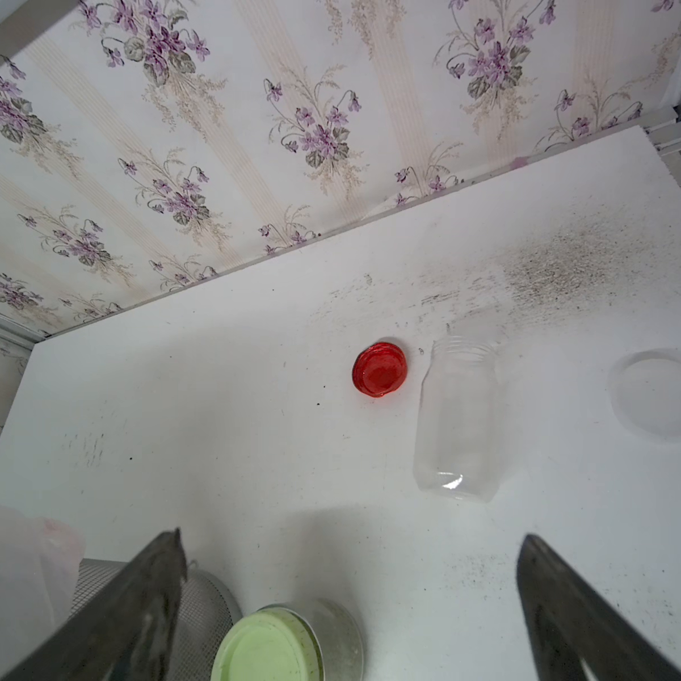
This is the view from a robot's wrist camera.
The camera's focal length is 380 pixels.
- If the image were wrongly displayed as its mirror image, which way would one look from the red lid located at (381, 362) to find the pale green lid located at (268, 648), left or right?
= right
- To bring the red lid located at (381, 362) horizontally closer to the pale green lid located at (268, 648), is moving it rightward in the image the wrong way?
= yes
- A list sorted from nearest to farthest from the camera puts the pale green lid located at (268, 648) before the red lid located at (381, 362). Is that order correct or wrong?
= correct
- Towing the red lid located at (381, 362) and the pale green lid located at (268, 648) away from the lens together, is the red lid located at (381, 362) the trailing one?
= no
- With y measured upward from the image's bottom edge, is the y of the red lid located at (381, 362) greater than the y of the pale green lid located at (268, 648)?
= yes
